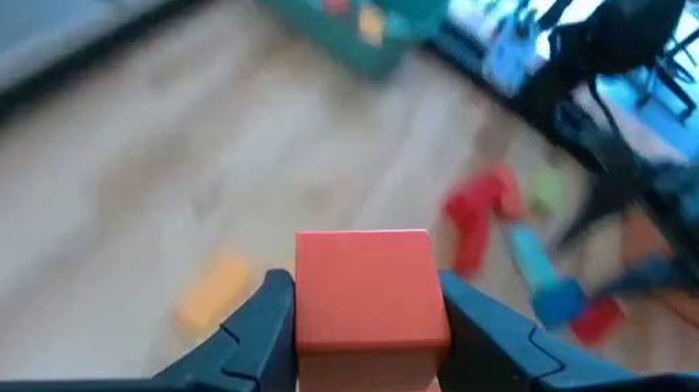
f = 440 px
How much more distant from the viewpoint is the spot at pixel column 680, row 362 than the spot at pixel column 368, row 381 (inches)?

~14.6 inches

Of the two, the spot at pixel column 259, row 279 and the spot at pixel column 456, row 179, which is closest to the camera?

the spot at pixel column 259, row 279

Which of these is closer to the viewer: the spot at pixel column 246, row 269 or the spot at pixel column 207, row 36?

the spot at pixel column 246, row 269

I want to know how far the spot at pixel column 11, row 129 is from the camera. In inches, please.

~12.0 inches

